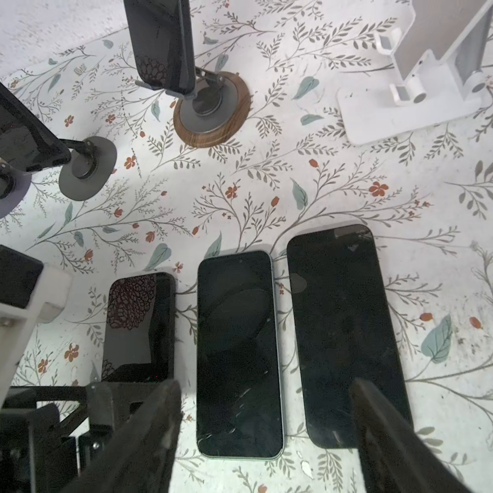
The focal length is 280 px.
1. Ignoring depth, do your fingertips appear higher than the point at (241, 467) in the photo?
yes
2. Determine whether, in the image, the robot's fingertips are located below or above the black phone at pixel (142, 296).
below
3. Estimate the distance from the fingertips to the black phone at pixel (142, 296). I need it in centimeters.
20.5 cm
